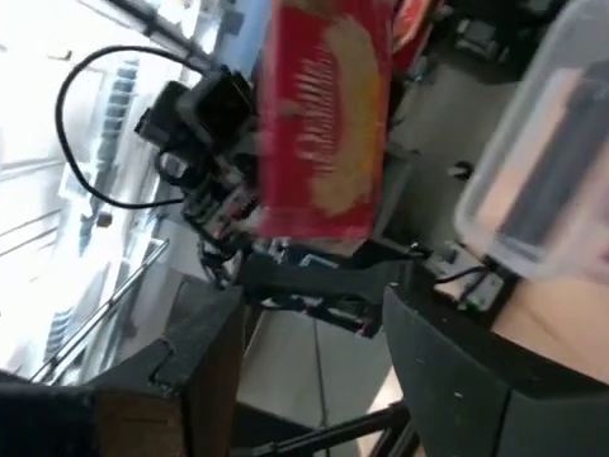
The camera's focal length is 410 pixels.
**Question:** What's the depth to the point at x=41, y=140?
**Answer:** 3.24m

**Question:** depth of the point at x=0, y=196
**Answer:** 3.02m

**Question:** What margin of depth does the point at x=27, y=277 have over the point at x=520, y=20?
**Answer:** 1.20m

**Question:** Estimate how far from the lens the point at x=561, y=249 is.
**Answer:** 0.32m

